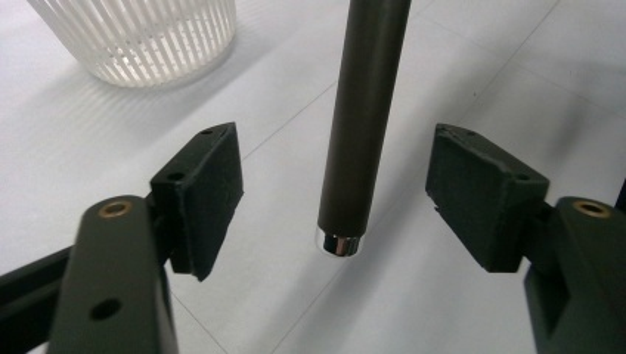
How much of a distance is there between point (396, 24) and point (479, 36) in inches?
9.53

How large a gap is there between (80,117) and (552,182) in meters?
0.33

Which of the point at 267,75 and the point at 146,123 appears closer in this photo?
the point at 146,123

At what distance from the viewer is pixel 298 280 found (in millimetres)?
173

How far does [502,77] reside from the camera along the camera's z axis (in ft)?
0.84

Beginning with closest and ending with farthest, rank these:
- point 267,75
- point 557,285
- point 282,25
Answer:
point 557,285, point 267,75, point 282,25

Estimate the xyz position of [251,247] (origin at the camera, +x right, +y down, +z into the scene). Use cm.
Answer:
(-3.4, 4.0, 18.1)

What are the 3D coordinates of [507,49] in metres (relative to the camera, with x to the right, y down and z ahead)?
(0.170, -0.111, 0.276)

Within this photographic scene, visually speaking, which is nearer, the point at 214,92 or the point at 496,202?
the point at 496,202

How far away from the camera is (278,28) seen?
27.7cm

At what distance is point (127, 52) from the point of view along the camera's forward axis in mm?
201

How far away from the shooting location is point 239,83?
24.2 cm

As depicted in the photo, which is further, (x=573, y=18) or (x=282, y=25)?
(x=573, y=18)

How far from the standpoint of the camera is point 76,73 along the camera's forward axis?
0.793ft

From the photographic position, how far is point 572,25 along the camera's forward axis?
0.977 feet

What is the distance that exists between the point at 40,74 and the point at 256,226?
20.9 centimetres

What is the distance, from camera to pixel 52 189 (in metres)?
0.19

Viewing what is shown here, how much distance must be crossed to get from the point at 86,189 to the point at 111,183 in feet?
0.05

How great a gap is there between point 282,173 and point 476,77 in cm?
17.8

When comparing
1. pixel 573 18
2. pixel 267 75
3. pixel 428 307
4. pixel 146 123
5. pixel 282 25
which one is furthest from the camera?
pixel 573 18

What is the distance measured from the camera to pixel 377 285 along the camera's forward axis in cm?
17.3

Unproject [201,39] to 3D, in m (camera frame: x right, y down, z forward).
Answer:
(-0.078, -0.097, 0.225)

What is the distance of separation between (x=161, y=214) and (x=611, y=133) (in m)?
0.30
